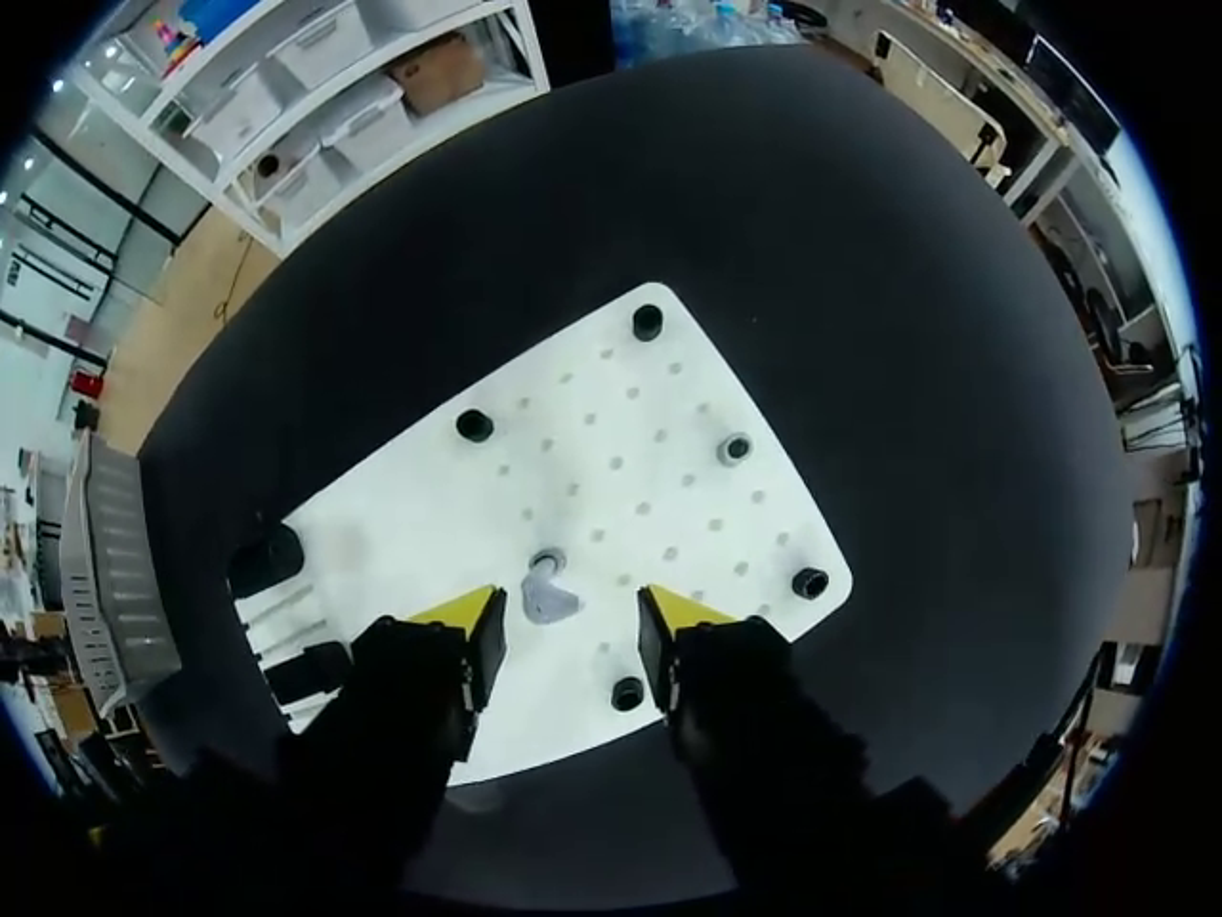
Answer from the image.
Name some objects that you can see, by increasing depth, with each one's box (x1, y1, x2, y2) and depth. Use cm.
gray plastic part: [521, 548, 580, 625], 11.7 cm
black cylindrical cap: [611, 676, 643, 713], 12.8 cm
black cylindrical cap: [792, 567, 829, 600], 13.0 cm
black cylindrical cap: [632, 306, 663, 342], 15.2 cm
black cylindrical cap: [456, 409, 495, 443], 15.3 cm
white perforated board: [239, 285, 852, 783], 15.4 cm
white storage bin: [256, 138, 342, 227], 88.1 cm

